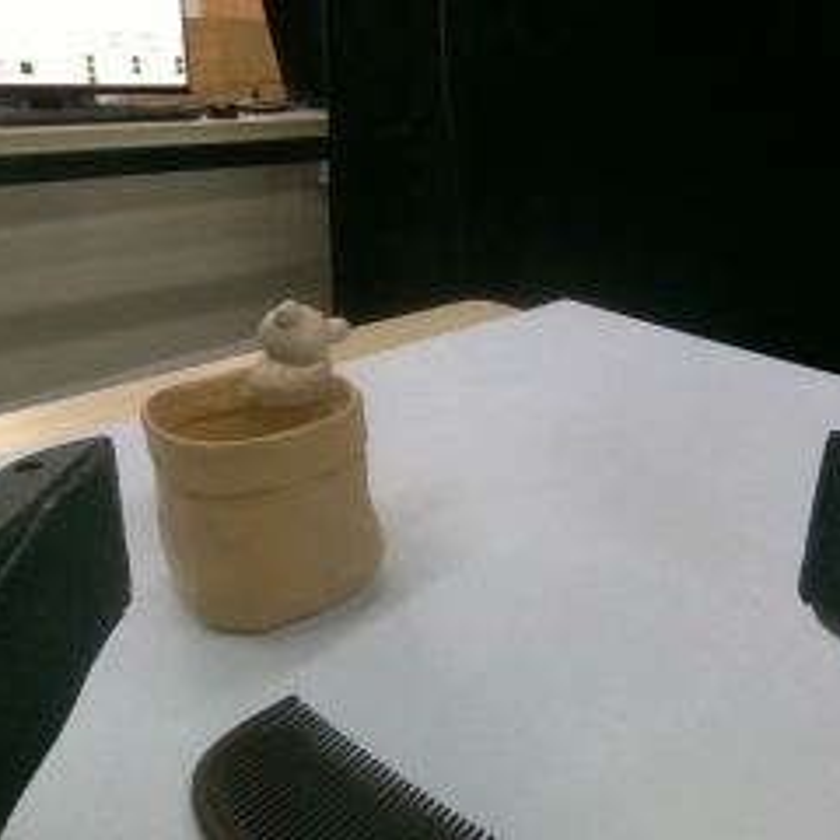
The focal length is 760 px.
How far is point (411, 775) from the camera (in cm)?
22.0
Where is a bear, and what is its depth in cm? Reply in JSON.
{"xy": [295, 351], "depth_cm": 27.9}
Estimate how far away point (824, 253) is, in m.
0.925
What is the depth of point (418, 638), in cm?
27.2
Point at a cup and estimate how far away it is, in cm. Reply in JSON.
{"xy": [257, 509], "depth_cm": 24.9}
